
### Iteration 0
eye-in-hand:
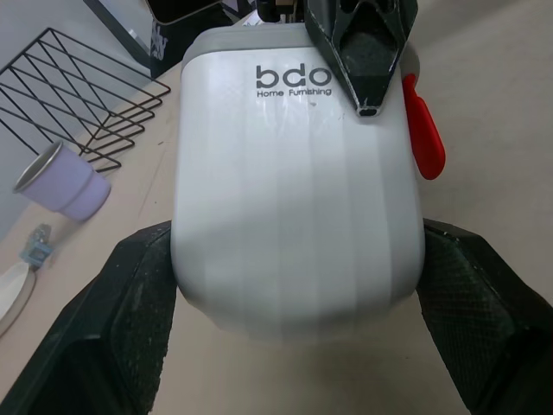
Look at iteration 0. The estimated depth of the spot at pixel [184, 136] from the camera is 9 cm.
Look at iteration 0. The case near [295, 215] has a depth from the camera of 8 cm.

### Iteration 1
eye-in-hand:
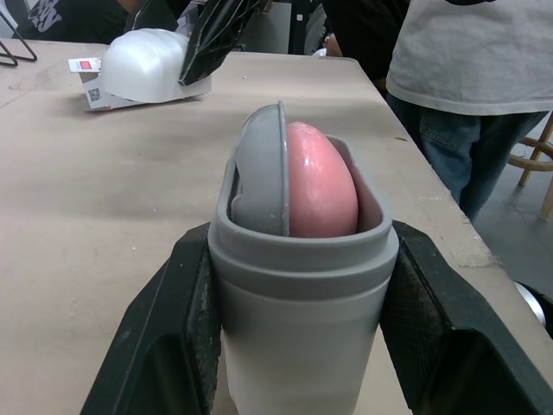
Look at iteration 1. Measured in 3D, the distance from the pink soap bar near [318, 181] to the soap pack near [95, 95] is 30 cm.
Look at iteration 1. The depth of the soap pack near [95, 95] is 30 cm.

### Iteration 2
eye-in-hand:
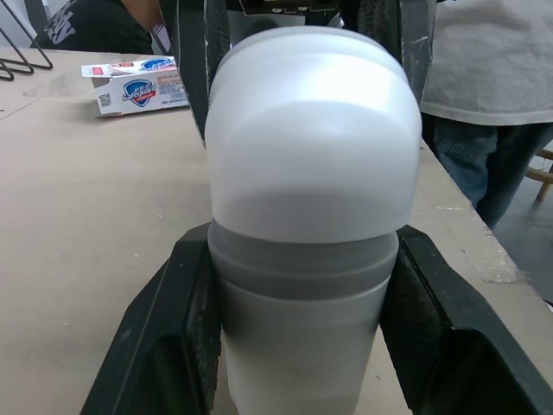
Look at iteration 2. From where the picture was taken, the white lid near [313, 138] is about 5 cm away.
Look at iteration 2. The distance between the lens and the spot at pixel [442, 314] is 6 cm.
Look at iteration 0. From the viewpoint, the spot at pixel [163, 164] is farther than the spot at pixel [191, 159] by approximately 28 cm.
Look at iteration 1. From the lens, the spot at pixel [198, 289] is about 6 cm away.
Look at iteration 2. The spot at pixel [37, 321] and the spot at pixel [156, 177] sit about 12 cm from each other.
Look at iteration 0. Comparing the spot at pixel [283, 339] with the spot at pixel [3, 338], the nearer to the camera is the spot at pixel [283, 339].
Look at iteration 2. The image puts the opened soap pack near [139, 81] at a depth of 31 cm.
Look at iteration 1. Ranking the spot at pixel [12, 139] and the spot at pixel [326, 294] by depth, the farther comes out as the spot at pixel [12, 139].
